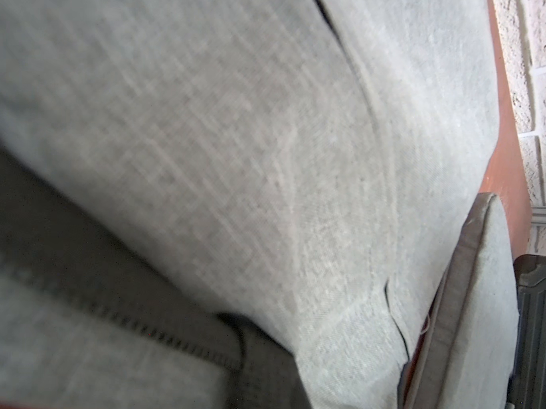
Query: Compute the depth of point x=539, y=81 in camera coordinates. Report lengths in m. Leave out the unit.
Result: 0.422
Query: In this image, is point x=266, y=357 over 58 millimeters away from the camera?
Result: Yes
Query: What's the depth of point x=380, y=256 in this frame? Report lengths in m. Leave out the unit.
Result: 0.139
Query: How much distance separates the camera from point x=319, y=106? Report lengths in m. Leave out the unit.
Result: 0.089
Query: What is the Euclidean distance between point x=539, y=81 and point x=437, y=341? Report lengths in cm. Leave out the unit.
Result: 43.4
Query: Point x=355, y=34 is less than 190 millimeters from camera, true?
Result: Yes
